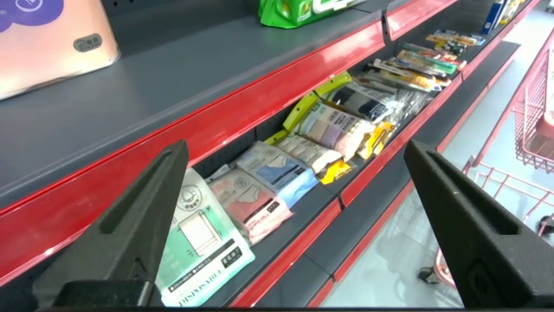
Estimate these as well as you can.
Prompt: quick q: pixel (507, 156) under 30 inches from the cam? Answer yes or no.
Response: no

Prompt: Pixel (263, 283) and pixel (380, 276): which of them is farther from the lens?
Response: pixel (380, 276)

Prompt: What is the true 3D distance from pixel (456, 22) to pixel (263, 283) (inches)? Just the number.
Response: 64.5

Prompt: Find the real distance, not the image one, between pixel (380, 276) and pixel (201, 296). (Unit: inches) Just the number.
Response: 31.0

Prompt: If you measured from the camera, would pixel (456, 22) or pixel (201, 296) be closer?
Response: pixel (201, 296)

